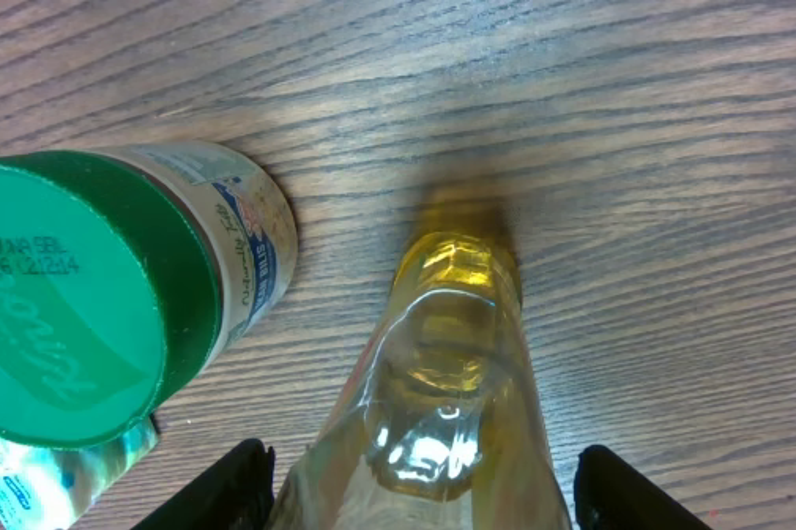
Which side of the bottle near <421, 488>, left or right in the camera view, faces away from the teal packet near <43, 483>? right
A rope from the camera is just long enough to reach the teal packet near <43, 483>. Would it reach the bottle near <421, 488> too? yes
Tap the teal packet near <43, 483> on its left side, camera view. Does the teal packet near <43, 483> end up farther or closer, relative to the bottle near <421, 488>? closer
